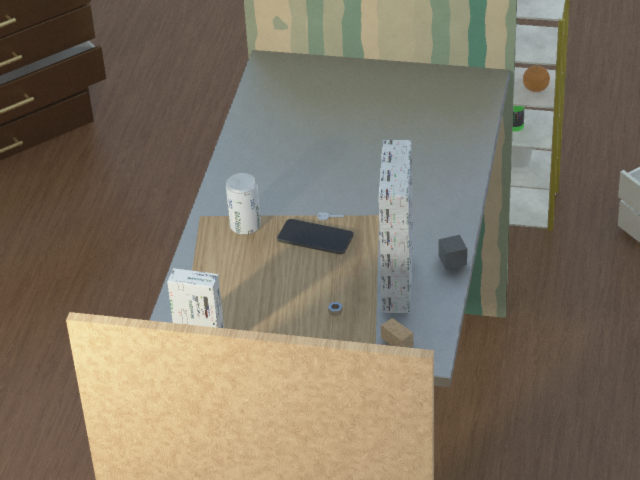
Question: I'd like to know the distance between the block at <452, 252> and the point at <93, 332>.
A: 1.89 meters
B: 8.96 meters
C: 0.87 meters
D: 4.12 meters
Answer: C

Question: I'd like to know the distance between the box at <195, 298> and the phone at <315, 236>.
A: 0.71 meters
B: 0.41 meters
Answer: B

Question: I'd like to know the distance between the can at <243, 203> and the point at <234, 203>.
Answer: 0.02 meters

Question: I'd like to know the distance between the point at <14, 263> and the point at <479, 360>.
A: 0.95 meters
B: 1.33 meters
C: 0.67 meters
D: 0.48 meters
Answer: B

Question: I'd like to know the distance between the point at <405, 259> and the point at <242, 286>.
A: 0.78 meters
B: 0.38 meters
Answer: B

